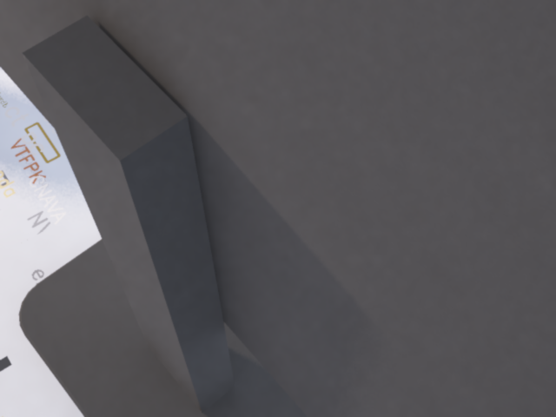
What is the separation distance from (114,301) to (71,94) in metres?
0.277

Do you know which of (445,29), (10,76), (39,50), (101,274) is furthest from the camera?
(101,274)

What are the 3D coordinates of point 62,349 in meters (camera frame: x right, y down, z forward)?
(-0.133, 0.087, 0.485)

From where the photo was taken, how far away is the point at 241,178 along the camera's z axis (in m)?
0.238

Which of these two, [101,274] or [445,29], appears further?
[101,274]

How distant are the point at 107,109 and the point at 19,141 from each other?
363 millimetres

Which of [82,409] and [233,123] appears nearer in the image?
[233,123]

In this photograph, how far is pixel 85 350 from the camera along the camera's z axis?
48.4 cm

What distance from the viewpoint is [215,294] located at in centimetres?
35.2

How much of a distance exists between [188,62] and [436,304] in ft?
0.308

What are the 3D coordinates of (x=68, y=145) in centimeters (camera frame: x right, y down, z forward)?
(-7.7, -2.3, 28.6)

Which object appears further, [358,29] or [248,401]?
[248,401]

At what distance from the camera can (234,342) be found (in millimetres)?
486

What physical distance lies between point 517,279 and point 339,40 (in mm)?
56

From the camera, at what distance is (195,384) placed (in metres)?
0.420

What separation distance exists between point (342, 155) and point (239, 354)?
328 millimetres

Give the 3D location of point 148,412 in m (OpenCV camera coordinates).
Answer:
(-0.077, 0.121, 0.465)

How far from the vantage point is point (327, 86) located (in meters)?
0.160

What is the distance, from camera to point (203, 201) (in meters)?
0.287

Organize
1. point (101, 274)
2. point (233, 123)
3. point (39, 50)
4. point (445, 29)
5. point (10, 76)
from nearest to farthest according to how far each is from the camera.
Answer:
point (445, 29) < point (233, 123) < point (39, 50) < point (10, 76) < point (101, 274)

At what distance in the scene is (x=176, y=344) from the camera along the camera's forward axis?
0.373 meters

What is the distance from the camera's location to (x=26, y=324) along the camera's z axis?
1.618ft

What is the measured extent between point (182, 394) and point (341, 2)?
1.215 ft
